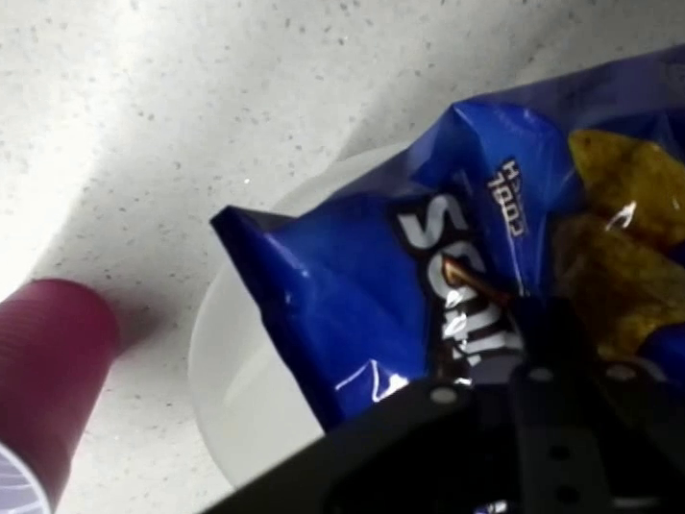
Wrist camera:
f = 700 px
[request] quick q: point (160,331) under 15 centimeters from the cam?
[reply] No.
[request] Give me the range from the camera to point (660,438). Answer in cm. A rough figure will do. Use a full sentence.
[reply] Point (660,438) sits 10 centimeters from the camera.
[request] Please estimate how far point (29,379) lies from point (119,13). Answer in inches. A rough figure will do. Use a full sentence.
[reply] Taking depth into account, point (29,379) and point (119,13) are 6 inches apart.
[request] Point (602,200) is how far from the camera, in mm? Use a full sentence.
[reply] The distance from the camera to point (602,200) is 145 millimeters.
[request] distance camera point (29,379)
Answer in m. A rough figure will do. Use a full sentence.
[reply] Point (29,379) has a depth from the camera of 0.29 meters.
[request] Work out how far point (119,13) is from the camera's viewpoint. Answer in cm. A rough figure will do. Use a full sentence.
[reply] The camera sees point (119,13) at a depth of 30 centimeters.
